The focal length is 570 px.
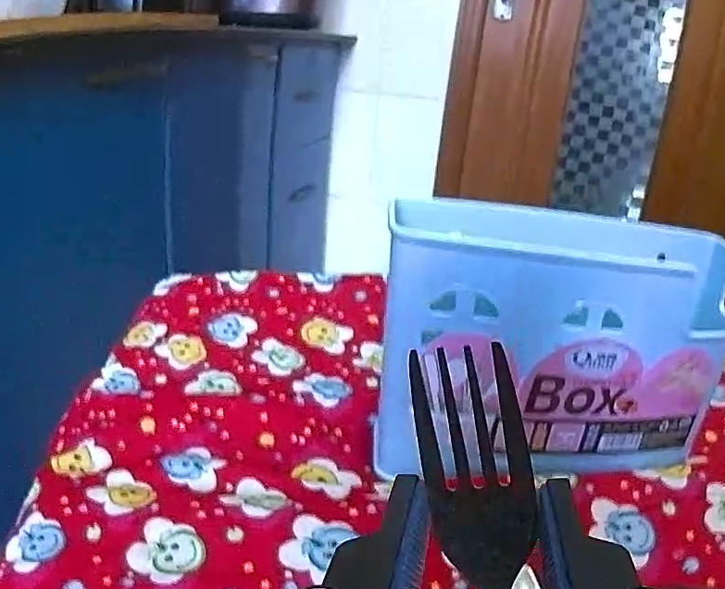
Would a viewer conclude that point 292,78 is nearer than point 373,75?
Yes

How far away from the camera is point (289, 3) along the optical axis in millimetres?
1145

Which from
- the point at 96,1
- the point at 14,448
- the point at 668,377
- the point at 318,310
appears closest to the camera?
the point at 668,377

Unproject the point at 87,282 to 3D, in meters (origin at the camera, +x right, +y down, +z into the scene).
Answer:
(-0.350, -0.021, 0.665)

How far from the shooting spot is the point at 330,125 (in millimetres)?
1472

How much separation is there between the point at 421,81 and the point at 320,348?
45.74 inches

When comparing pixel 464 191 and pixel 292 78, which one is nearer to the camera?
pixel 292 78

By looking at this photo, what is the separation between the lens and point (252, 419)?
34.2 centimetres

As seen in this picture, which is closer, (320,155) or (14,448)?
(14,448)

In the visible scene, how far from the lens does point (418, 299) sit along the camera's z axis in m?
0.26

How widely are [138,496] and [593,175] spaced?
138.9 cm

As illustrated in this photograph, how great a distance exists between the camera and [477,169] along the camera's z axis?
1.46m

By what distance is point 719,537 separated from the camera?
0.797 ft

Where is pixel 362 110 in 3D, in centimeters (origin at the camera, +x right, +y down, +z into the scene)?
(-1.4, -48.9, 148.2)

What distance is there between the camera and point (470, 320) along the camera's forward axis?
0.26 metres

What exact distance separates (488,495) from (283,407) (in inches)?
10.16

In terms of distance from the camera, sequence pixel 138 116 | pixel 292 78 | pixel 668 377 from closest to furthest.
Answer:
pixel 668 377 < pixel 138 116 < pixel 292 78

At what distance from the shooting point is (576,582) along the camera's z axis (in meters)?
0.08

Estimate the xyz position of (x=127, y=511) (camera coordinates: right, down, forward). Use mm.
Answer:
(-123, 103, 257)

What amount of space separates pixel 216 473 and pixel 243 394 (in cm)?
7.0

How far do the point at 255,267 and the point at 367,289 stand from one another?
0.74m

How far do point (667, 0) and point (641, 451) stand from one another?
134.0 cm

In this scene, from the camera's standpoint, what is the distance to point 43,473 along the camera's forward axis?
0.29 m
